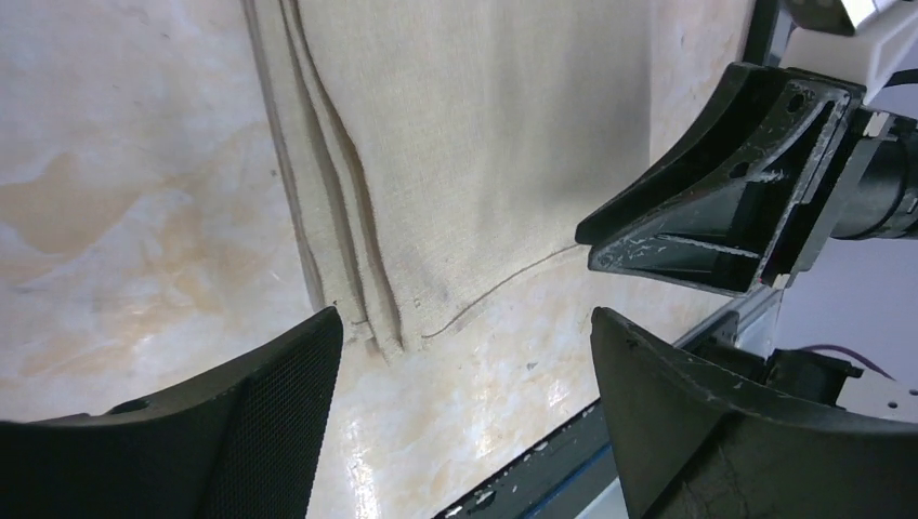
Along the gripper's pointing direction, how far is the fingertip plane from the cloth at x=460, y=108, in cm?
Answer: Approximately 13.4 centimetres.
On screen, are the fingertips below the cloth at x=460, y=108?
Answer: Yes.
